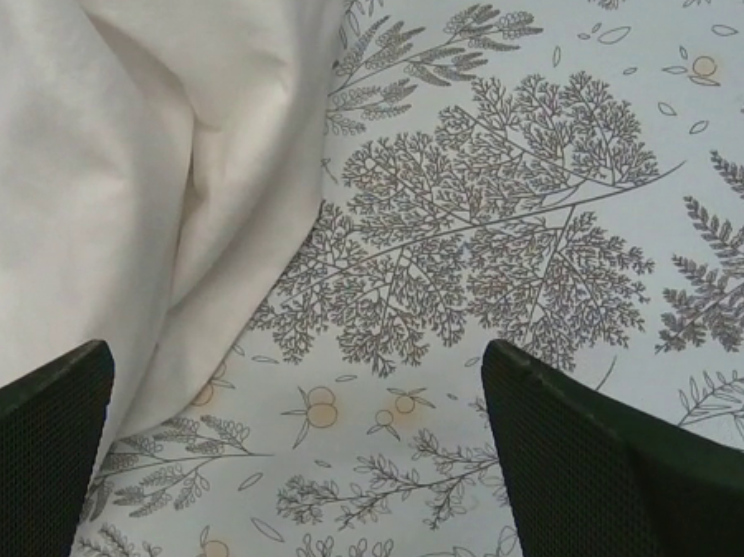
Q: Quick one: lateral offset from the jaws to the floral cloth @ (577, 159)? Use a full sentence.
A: The left/right gap between the gripper fingers and the floral cloth measures 99 millimeters to the right.
